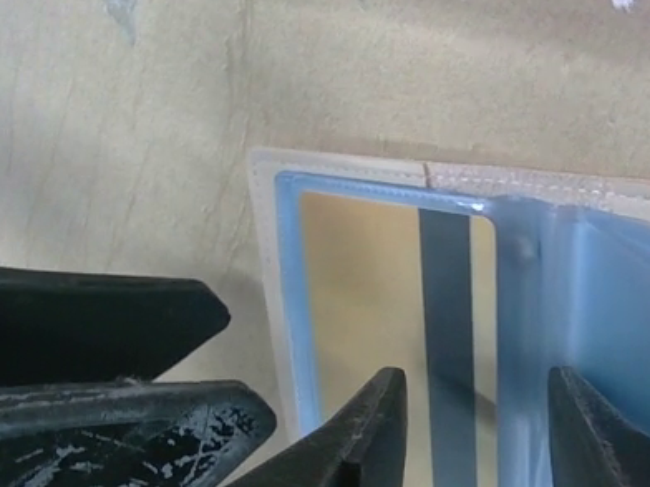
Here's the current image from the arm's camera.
<question>From this vantage point, how far off is the point at (619, 370)?</question>
<answer>13 cm</answer>
<question>Figure out whether the point at (78, 211) or the point at (362, 380) is nearer the camera.</question>
<answer>the point at (362, 380)</answer>
<question>At what distance from the camera does the point at (566, 333) appear?</question>
<answer>14 cm</answer>
<question>Depth comparison between the point at (518, 68) and the point at (232, 135): which is farther?</question>
<answer>the point at (232, 135)</answer>
<question>Quick one: depth of the point at (533, 307)?</question>
<answer>14 cm</answer>
